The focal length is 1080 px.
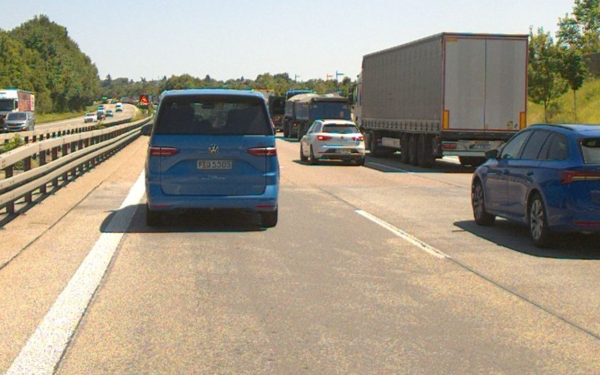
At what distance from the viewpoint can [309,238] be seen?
542 inches

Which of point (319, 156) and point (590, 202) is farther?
point (319, 156)

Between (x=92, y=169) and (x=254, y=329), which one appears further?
(x=92, y=169)

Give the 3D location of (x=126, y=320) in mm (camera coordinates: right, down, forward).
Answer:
(-1308, 955, 8142)

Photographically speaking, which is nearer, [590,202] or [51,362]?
[51,362]

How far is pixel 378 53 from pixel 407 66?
5.23 metres

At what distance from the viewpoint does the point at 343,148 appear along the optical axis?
34.3 metres

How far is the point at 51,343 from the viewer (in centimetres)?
726

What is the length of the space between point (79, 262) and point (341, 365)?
5.35 metres

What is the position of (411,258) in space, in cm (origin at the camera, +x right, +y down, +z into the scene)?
(121, 73, 1198)

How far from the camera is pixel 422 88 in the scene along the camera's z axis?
1367 inches

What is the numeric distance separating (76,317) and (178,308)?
2.98ft

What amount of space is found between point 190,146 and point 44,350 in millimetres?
7378

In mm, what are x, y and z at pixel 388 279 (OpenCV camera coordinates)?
(829, 826, 10377)

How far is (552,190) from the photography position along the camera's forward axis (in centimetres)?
1318

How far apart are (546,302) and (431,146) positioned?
1004 inches

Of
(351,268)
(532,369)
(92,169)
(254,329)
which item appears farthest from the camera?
(92,169)

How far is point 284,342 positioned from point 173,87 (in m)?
8.08

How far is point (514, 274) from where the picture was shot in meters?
10.9

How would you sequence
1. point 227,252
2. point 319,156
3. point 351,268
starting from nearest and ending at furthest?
point 351,268, point 227,252, point 319,156

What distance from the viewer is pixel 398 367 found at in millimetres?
6825

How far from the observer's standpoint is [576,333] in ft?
26.3

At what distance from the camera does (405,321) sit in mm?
8312
